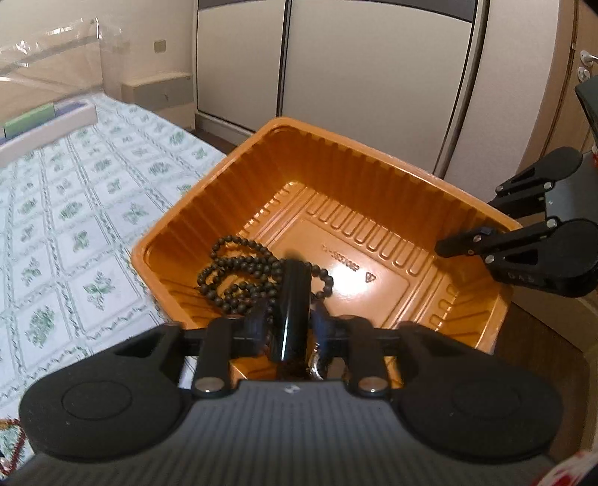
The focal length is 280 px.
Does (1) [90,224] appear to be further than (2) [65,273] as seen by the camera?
Yes

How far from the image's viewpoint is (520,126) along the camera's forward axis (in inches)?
26.54

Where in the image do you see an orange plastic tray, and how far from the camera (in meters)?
[336, 168], 0.267 meters

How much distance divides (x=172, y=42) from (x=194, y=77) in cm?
34.5

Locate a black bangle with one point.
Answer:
(293, 299)

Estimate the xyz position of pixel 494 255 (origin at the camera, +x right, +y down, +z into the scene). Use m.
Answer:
(0.139, 0.013, 0.155)

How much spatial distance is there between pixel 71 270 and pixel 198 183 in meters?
0.195

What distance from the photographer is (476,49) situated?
638mm

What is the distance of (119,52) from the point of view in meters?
1.231

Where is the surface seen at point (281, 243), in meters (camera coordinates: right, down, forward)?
(-0.011, 0.007, 0.275)

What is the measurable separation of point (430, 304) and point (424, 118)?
38.19 inches

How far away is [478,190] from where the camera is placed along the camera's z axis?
0.905 metres

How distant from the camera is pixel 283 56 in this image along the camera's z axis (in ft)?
3.955

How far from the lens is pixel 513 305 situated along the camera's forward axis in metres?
0.883

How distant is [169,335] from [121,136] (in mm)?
652

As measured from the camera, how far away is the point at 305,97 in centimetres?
126.0

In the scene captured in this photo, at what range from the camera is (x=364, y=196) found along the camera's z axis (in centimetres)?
26.2

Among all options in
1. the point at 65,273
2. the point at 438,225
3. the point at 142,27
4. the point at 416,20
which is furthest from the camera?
the point at 142,27

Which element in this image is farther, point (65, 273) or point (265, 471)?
point (65, 273)

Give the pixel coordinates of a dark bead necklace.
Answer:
(239, 276)
